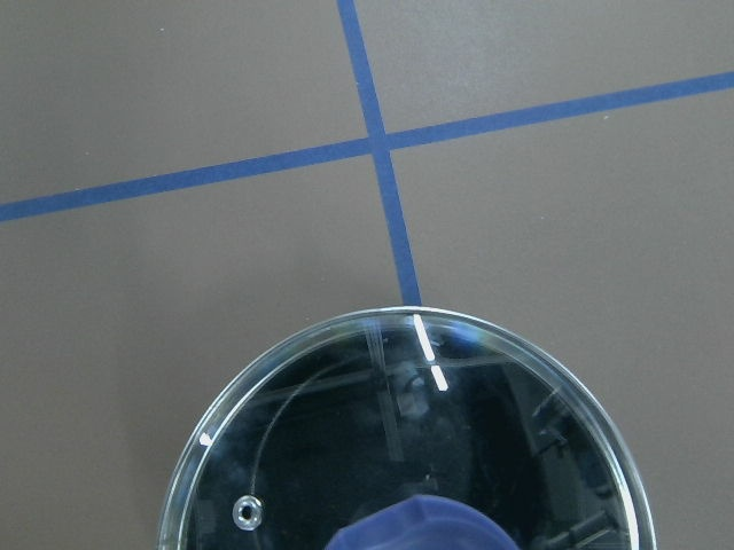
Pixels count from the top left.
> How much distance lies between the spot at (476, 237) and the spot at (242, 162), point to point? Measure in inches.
around 5.5 in
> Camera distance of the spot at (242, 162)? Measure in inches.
around 11.9 in
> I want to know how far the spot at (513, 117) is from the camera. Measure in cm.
around 30.9 cm
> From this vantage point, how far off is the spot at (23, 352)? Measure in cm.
around 28.4 cm
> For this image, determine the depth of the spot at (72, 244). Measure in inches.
around 11.6 in
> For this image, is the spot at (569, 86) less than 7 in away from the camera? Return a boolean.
false
